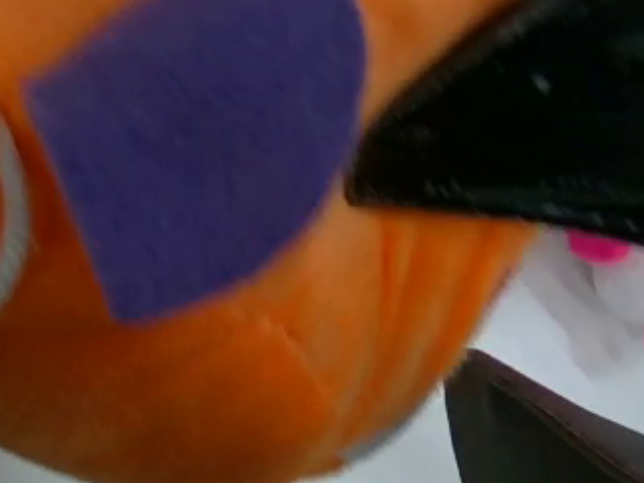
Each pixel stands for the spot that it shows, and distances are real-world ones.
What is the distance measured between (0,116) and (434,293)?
0.214ft

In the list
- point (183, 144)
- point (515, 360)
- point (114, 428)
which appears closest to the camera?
point (183, 144)

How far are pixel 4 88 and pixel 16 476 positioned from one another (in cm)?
40.7

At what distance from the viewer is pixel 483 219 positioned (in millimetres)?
115

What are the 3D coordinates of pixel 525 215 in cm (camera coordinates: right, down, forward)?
(2.7, -0.3, 11.0)

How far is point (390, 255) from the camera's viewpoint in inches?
4.21

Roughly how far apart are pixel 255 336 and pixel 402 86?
3.5 cm

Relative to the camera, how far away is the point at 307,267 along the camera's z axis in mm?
92

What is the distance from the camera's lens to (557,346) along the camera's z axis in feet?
1.692

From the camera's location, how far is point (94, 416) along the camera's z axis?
0.275ft

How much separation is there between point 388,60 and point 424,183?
2.4cm

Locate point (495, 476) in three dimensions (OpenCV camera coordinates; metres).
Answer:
(0.027, 0.037, 0.124)

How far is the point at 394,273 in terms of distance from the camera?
0.107 m

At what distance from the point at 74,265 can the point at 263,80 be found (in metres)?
0.027

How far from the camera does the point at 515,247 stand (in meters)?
0.120

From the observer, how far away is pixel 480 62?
99 millimetres

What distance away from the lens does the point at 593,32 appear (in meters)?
0.095

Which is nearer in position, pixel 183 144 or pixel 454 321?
pixel 183 144

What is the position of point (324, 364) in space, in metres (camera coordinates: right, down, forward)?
(0.000, 0.015, 0.097)

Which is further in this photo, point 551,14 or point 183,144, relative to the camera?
point 551,14

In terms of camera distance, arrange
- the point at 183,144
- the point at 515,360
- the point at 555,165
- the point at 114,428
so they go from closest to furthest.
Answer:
1. the point at 183,144
2. the point at 114,428
3. the point at 555,165
4. the point at 515,360

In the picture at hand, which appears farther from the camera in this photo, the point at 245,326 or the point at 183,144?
the point at 245,326
